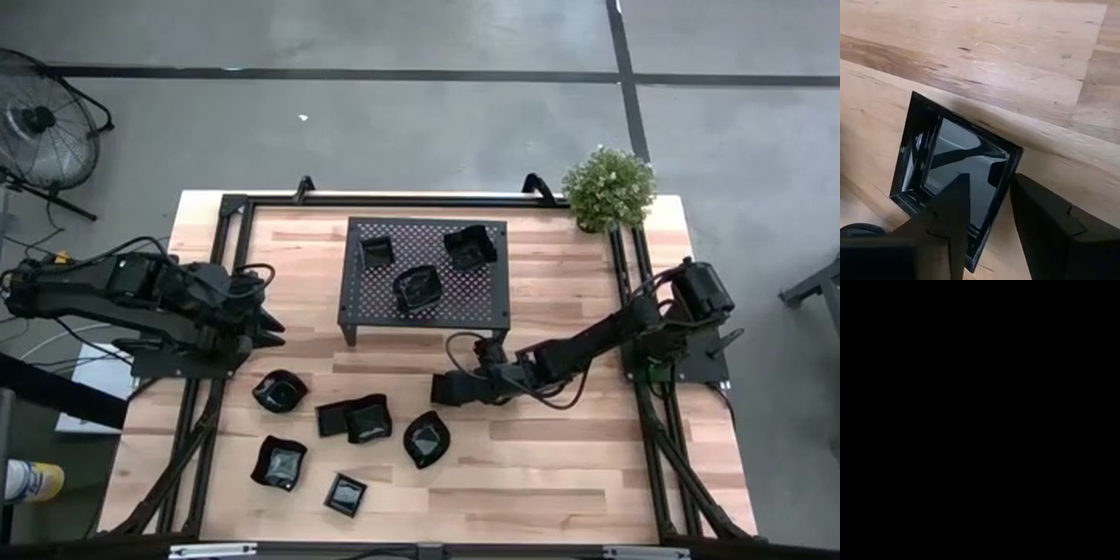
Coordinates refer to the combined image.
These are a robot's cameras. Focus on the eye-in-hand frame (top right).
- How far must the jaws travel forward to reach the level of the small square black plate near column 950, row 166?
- roughly 1.6cm
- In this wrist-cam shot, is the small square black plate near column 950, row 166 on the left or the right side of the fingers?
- left
